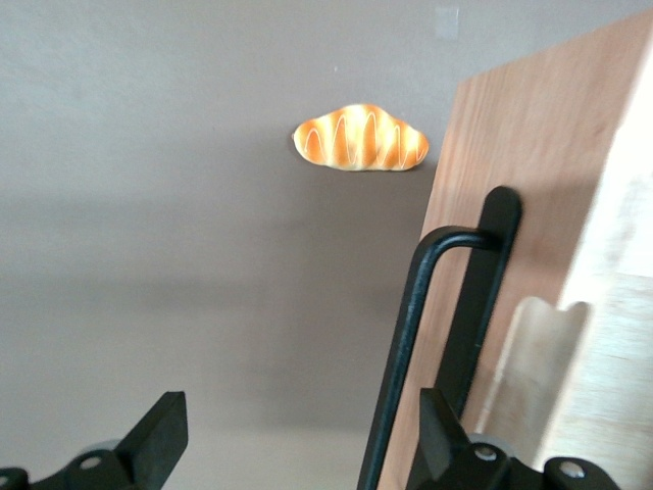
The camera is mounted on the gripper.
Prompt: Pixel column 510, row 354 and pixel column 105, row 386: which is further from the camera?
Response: Pixel column 105, row 386

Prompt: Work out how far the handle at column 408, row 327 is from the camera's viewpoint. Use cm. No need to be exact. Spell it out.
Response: Seventeen centimetres

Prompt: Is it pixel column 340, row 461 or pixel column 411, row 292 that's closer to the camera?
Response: Pixel column 411, row 292

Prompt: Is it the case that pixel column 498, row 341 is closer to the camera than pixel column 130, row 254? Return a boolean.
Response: True

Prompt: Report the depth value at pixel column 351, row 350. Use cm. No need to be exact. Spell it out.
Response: Forty-seven centimetres

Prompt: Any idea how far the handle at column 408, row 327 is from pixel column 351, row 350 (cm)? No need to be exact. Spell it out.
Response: Thirty-one centimetres

